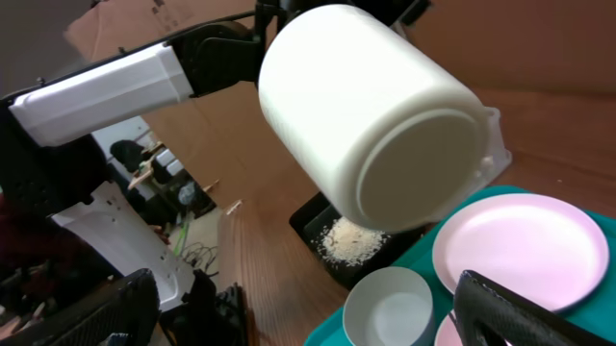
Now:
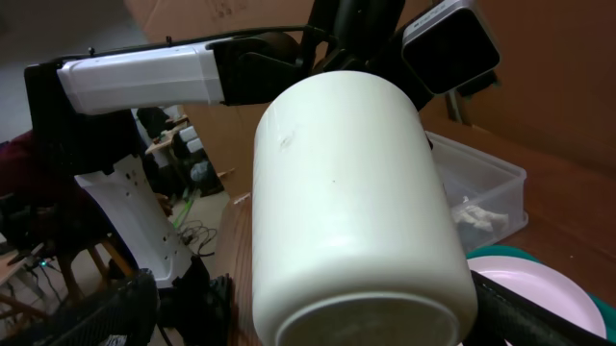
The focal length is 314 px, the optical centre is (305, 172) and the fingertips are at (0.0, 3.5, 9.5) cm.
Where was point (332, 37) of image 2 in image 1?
[281, 10]
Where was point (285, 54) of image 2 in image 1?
[242, 35]
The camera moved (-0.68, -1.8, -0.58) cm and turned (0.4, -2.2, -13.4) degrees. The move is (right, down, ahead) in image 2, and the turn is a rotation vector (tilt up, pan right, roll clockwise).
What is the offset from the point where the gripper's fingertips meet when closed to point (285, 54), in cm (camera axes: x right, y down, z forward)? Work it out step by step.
Same point in image 1: (242, 35)
Lens distortion: small
With the camera's turn undone = (242, 35) rotated by (-0.4, 2.2, 13.4) degrees = (287, 29)
Shift in y = 29 - 54 = -25 px
Pixels from centre = 29 - 172 = -143 px
Depth = (focal length * move down - pixels from centre * move ahead) / shift = (314 * (-1.8) - (-143) * (-0.58)) / (-25) = (-565.2 - 82.94) / (-25) = -648.14 / (-25) = 25.9 cm
Right of the camera = (x - centre x) * depth / focal length = (285 - 305) * 25.9 / 314 = -1.6 cm
Down from the camera = (y - centre y) * depth / focal length = (54 - 172) * 25.9 / 314 = -9.7 cm
Offset = (right, down, depth) - fingertips = (-1.6, -9.7, 25.9) - (0.0, 3.5, 9.5) = (-1.6, -13.2, 16.4) cm
Between the fingers? no
